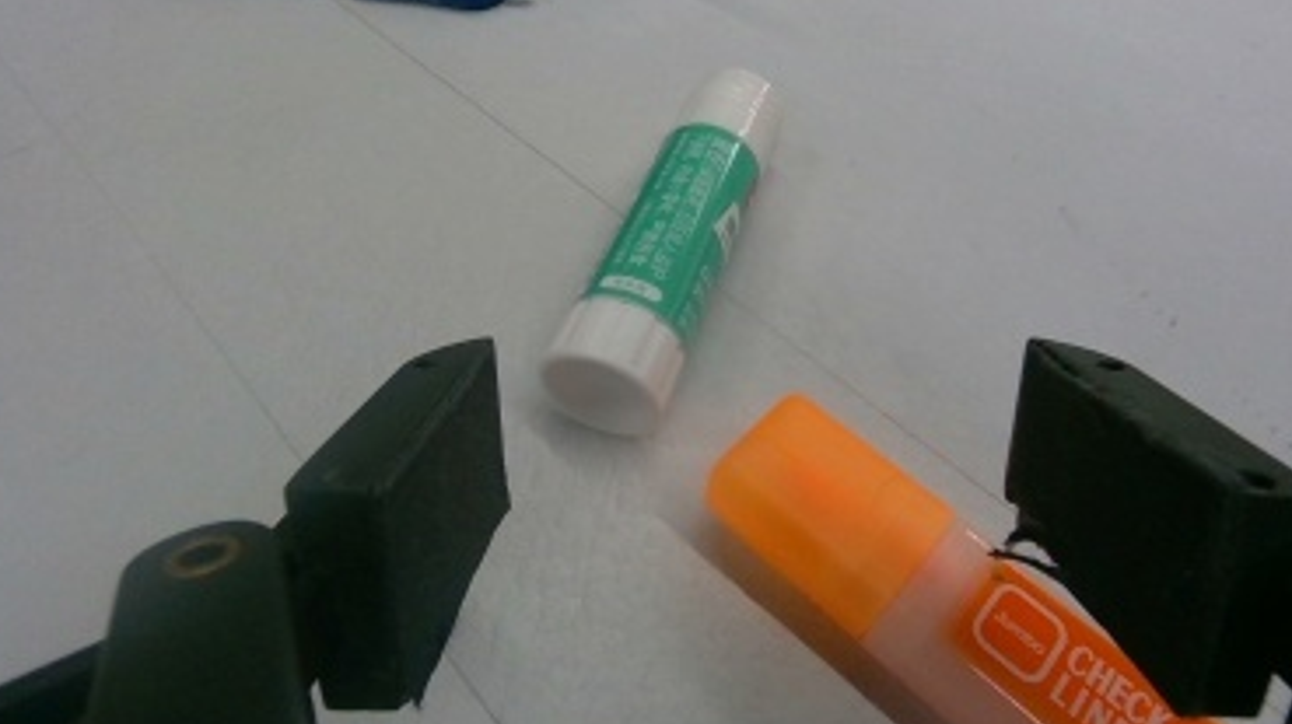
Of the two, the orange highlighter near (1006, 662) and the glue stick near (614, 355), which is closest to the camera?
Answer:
the orange highlighter
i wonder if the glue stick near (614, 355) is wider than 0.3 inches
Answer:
yes
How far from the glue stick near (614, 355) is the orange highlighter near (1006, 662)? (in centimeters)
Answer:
roughly 8.0 centimeters
